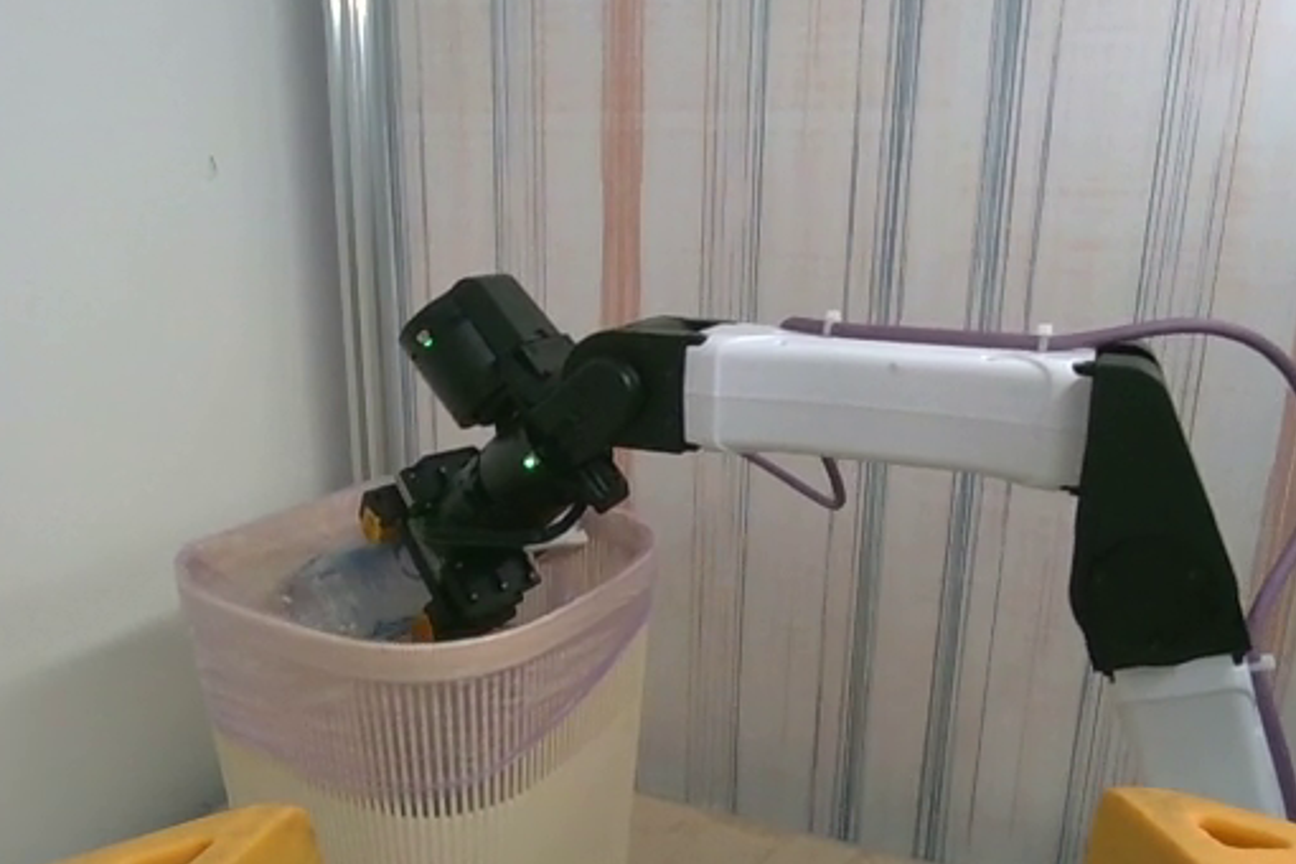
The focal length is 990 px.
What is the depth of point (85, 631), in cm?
77.0
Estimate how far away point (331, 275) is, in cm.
96.8
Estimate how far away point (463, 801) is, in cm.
50.6
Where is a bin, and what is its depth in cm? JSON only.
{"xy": [461, 773], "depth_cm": 49.9}
